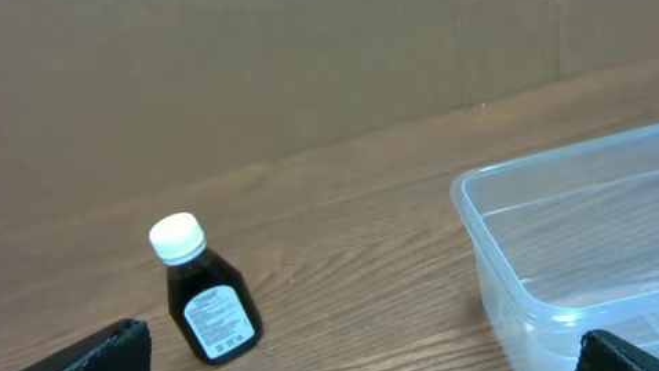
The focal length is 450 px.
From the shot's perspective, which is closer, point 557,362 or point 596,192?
point 557,362

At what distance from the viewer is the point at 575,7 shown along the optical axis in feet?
1.868

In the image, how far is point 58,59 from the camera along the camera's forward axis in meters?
0.537

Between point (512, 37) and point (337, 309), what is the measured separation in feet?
1.457

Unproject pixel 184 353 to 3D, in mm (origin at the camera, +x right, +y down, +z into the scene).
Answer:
(-109, 128, 346)

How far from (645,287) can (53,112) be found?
63.3cm

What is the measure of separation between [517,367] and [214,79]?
466 millimetres

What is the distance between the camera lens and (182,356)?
13.53 inches

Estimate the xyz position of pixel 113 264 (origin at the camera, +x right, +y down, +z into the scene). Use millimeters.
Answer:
(-226, 83, 487)

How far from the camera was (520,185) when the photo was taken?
28.6 cm

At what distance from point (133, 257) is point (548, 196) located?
16.25 inches

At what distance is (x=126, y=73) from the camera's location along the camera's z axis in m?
0.551

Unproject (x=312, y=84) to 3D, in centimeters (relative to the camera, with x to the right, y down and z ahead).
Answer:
(-2.1, -12.9, 58.0)

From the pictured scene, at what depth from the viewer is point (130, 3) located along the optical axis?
0.515m

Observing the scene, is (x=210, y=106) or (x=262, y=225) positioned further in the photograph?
(x=210, y=106)

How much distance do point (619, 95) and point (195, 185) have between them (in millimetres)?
551

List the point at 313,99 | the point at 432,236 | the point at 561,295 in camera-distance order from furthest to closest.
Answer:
the point at 313,99 > the point at 432,236 > the point at 561,295

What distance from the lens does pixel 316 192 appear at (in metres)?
0.509

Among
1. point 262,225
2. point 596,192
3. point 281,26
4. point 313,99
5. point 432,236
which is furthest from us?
point 313,99

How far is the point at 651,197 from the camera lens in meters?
0.347

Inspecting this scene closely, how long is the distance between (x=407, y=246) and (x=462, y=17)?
0.335 m

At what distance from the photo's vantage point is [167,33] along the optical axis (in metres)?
0.535
